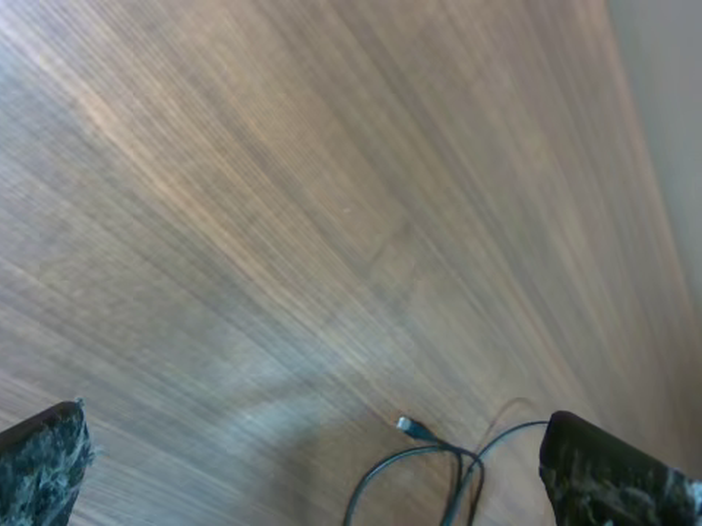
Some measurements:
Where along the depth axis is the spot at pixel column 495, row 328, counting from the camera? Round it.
0.37 m
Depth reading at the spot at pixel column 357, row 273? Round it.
0.28 m
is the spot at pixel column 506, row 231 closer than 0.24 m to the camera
no
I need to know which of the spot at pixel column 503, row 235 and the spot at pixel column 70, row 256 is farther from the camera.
the spot at pixel column 503, row 235
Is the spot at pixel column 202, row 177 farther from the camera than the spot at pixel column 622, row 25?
no
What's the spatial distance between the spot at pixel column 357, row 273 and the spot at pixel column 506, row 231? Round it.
0.14 m
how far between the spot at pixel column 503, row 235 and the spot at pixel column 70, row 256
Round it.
0.29 m
